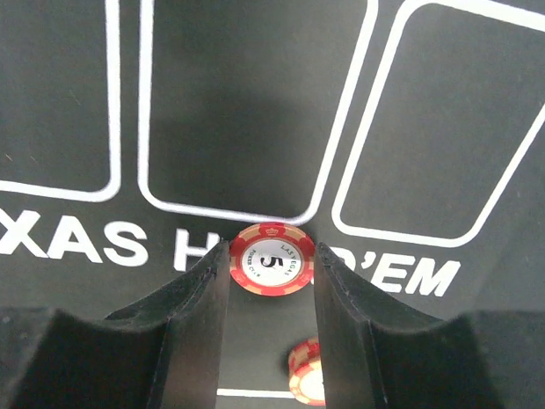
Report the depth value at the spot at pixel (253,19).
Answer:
Roughly 4.3 inches from the viewpoint.
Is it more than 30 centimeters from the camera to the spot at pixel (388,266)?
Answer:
no
